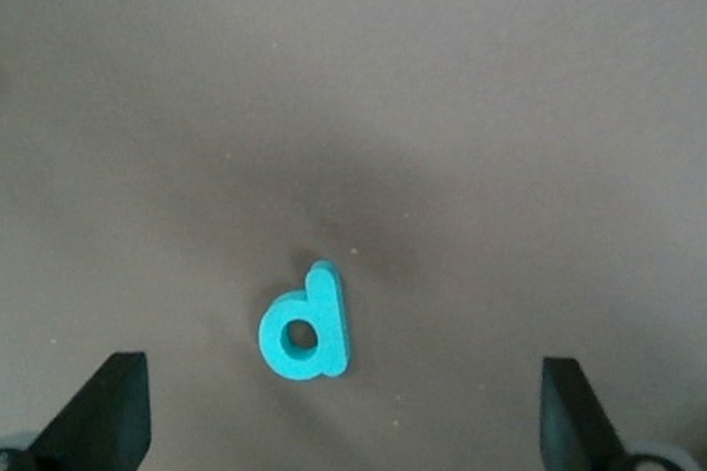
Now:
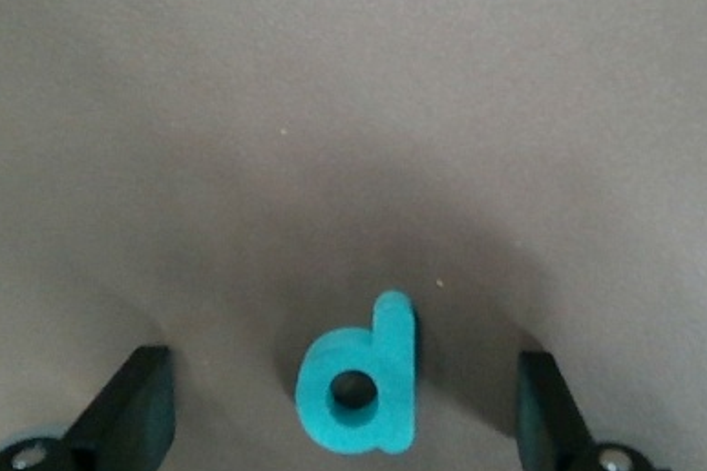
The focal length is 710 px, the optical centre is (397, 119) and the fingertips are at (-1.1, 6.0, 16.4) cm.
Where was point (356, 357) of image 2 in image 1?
[298, 311]
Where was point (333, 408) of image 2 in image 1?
[286, 347]
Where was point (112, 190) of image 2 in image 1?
[116, 212]
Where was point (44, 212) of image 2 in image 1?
[71, 233]
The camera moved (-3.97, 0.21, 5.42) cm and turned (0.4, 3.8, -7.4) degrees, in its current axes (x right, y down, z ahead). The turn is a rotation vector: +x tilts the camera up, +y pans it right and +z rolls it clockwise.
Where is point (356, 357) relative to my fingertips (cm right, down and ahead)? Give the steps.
Same point in image 1: (298, 311)
Lens distortion: small
Without the rotation = (298, 311) rotated by (-0.4, -3.8, 7.4) degrees = (225, 301)
Parallax in x = 225 - 356 = -131 px
Pixels from centre = 225 - 397 = -172 px
Depth = (focal length × move right - pixels from centre × move ahead) / parallax = (710 × (-3.97) - (-172) × 5.42) / (-131) = (-2818.7 - (-932.24)) / (-131) = -1886.46 / (-131) = 14.4 cm
Right of the camera = (x - centre x) × depth / focal length = (356 - 397) × 14.4 / 710 = -0.8 cm
Down from the camera = (y - centre y) × depth / focal length = (357 - 119) × 14.4 / 710 = 4.8 cm
From the fingertips = (right, down, depth) - fingertips = (-0.8, 4.8, 14.4) - (-1.1, 6.0, 16.4) = (0.3, -1.2, -2.0) cm
Between the fingers? maybe
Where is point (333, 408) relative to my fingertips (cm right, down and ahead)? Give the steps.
Same point in image 1: (286, 347)
Lens distortion: small
Without the rotation = (286, 347) rotated by (-0.4, -3.8, 7.4) degrees = (208, 336)
Parallax in x = 208 - 333 = -125 px
Pixels from centre = 208 - 397 = -189 px
Depth = (focal length × move right - pixels from centre × move ahead) / parallax = (710 × (-3.97) - (-189) × 5.42) / (-125) = (-2818.7 - (-1024.38)) / (-125) = -1794.32 / (-125) = 14.4 cm
Right of the camera = (x - centre x) × depth / focal length = (333 - 397) × 14.4 / 710 = -1.3 cm
Down from the camera = (y - centre y) × depth / focal length = (408 - 119) × 14.4 / 710 = 5.9 cm
From the fingertips = (right, down, depth) - fingertips = (-1.3, 5.9, 14.4) - (-1.1, 6.0, 16.4) = (-0.2, -0.1, -2.0) cm
Between the fingers? yes
